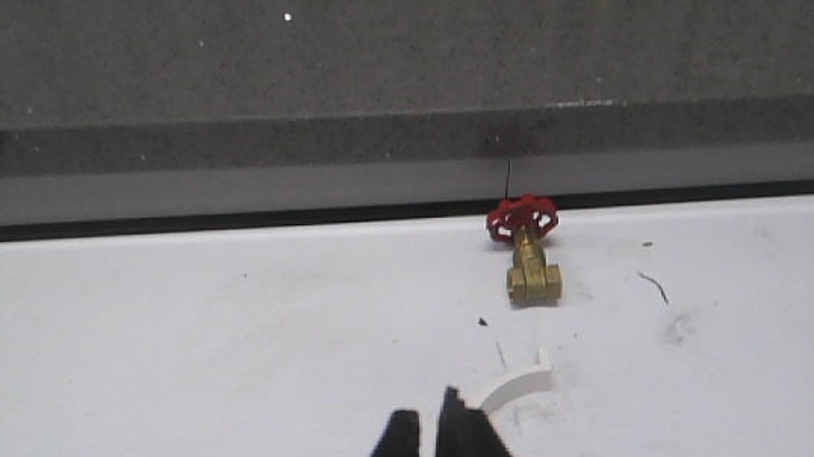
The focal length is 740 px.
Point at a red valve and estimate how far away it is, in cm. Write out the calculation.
Pixel: (536, 212)
Opposite edges: (488, 223), (555, 212)
Size in pixels = sqrt((555 - 488)^2 + (223 - 212)^2) = 68 px
Physical size: about 4.8 cm
Depth = focal length * physical size / size in pixels = 740 * 4.8 / 68 = 52.2 cm
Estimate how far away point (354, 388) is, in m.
0.455
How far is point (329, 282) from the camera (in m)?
0.521
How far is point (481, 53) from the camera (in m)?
0.563
